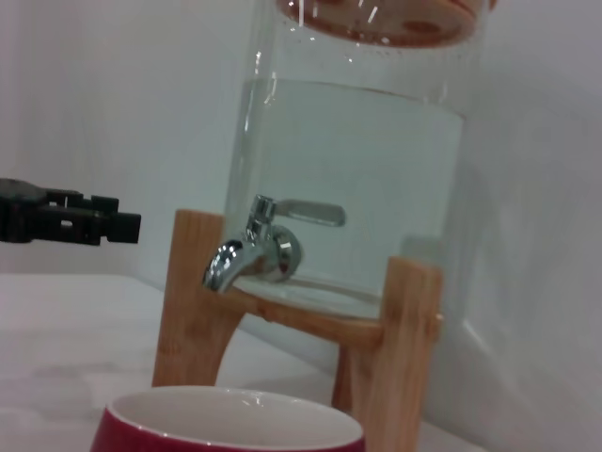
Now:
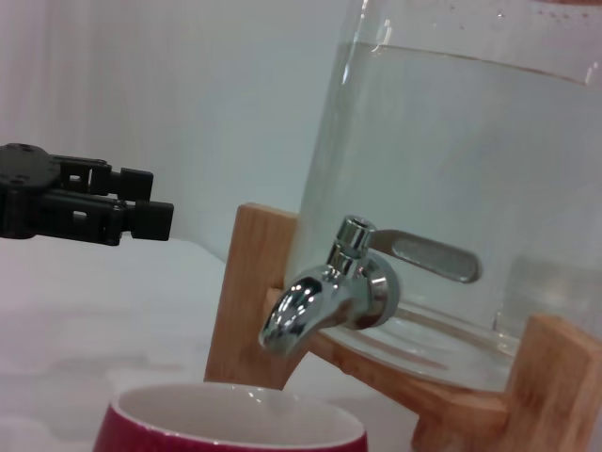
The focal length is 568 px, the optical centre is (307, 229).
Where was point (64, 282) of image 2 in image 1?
[16, 311]
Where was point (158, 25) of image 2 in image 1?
[86, 87]
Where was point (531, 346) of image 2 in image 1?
[392, 276]
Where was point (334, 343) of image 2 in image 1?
[257, 298]
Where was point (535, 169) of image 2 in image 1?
[383, 156]
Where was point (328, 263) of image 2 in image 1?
[246, 228]
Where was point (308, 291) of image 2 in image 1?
[231, 248]
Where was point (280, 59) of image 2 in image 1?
[201, 108]
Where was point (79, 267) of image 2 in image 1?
[27, 301]
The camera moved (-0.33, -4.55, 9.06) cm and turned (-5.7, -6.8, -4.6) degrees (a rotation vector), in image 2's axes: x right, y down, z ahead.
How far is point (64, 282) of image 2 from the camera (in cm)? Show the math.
Same point in image 1: (16, 311)
Lens distortion: small
Corrected for the turn = (16, 311) rotated by (5.7, 6.8, 4.6) degrees = (95, 232)
Disparity in y = 232 - 282 = -50 px
Pixels from centre = 232 - 229 = 3 px
Depth = (focal length · move down - pixels from centre · move ahead) / disparity = (568 · (-4.55) - 3 · 9.06) / (-50) = (-2584.4 - 27.18) / (-50) = -2611.58 / (-50) = 52.2 cm
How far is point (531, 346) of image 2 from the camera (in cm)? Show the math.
Same point in image 1: (392, 276)
Lens distortion: small
Corrected for the turn = (392, 276) rotated by (5.7, 6.8, 4.6) degrees = (460, 229)
Disparity in y = 229 - 346 = -117 px
Pixels from centre = 229 - 229 = 0 px
Depth = (focal length · move down - pixels from centre · move ahead) / disparity = (568 · (-4.55) - 0 · 9.06) / (-117) = (-2584.4 - 0) / (-117) = -2584.4 / (-117) = 22.1 cm
